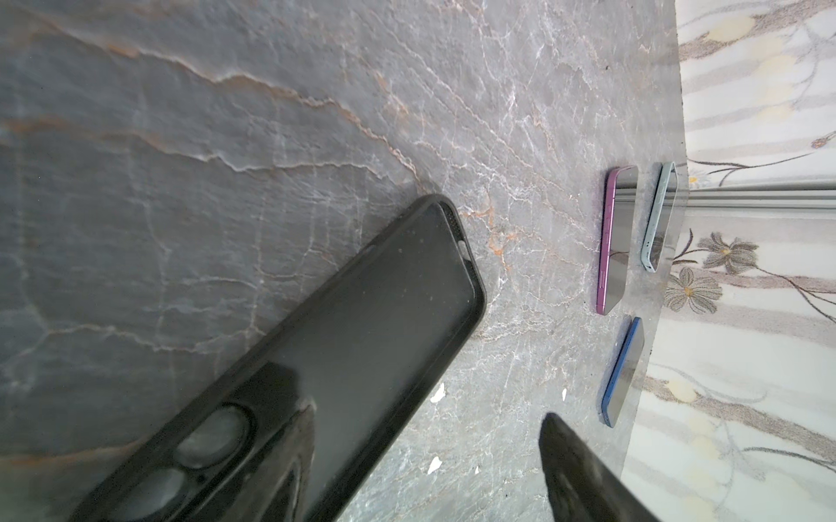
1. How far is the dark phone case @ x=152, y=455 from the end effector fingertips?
74 mm.
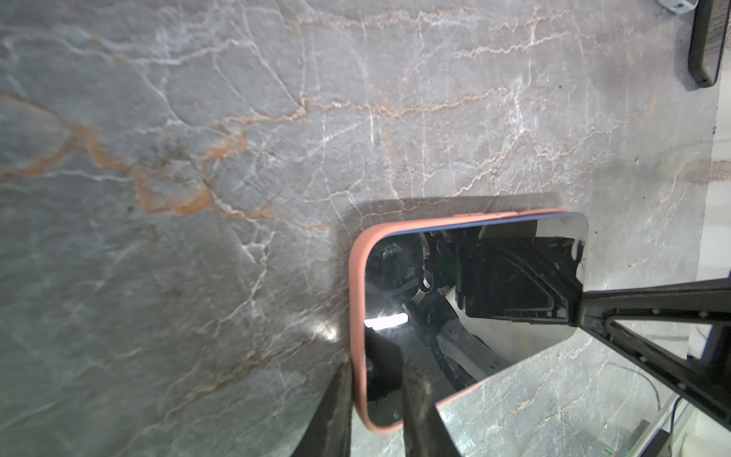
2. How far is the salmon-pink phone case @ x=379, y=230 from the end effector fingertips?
50 mm.
